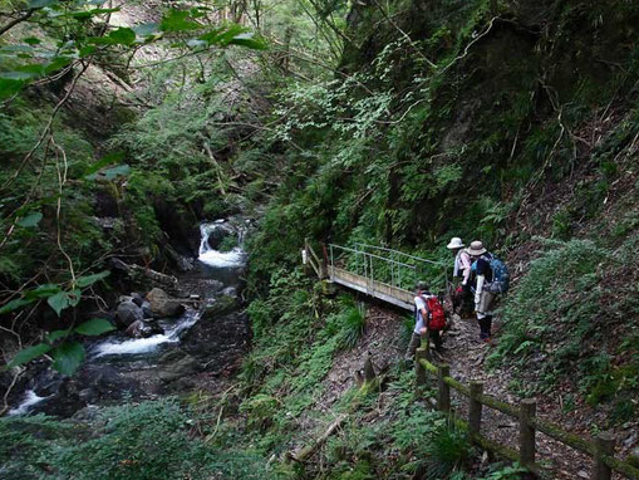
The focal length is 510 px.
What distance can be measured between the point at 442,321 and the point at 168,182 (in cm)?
1274

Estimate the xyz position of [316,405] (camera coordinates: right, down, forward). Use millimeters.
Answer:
(-48, 2987, 9225)

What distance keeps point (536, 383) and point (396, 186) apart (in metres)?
6.60

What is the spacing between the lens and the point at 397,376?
8.23m

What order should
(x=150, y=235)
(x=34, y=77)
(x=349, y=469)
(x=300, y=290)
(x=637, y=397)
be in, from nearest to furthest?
(x=34, y=77), (x=637, y=397), (x=349, y=469), (x=300, y=290), (x=150, y=235)

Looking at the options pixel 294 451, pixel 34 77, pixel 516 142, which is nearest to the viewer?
pixel 34 77

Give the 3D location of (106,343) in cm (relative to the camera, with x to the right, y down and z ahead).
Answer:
(-624, 303, 1474)

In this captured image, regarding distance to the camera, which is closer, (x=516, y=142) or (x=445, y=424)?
(x=445, y=424)

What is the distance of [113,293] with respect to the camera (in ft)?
54.2

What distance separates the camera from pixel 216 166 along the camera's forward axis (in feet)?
61.3

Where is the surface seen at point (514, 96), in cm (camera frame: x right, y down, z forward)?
(401, -297, 1062)

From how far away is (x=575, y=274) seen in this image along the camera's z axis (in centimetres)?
746

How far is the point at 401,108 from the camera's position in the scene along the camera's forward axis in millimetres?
14051

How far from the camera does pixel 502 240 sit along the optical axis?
31.2 feet

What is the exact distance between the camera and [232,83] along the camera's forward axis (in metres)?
19.7

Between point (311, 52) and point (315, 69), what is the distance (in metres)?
0.69

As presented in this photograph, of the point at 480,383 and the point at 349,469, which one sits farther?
the point at 349,469

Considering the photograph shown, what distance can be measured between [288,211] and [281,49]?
5366mm

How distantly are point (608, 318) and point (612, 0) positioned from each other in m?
6.39

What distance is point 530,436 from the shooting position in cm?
492

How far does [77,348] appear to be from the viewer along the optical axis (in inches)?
50.2

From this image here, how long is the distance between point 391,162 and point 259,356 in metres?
5.84

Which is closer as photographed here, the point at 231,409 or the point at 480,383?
the point at 480,383
